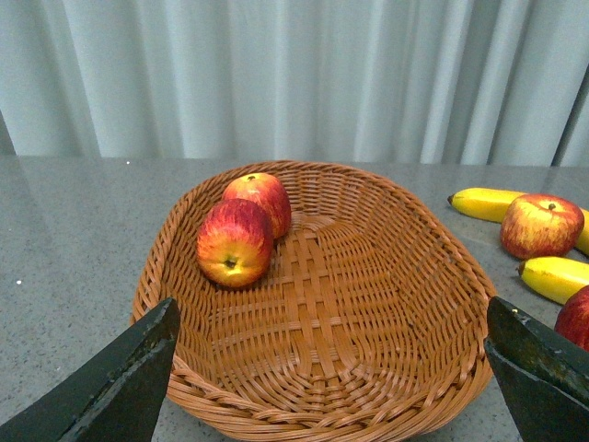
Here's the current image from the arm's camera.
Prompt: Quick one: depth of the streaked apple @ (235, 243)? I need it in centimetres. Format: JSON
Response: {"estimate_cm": 29.3}

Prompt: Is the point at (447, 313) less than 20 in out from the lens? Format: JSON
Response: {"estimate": true}

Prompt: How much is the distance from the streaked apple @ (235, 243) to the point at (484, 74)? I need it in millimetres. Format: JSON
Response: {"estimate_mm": 532}

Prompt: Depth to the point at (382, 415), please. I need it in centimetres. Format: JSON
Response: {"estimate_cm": 15.7}

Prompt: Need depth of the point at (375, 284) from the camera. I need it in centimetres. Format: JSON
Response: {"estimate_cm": 33.2}

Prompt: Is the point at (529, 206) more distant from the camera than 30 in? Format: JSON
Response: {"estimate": false}

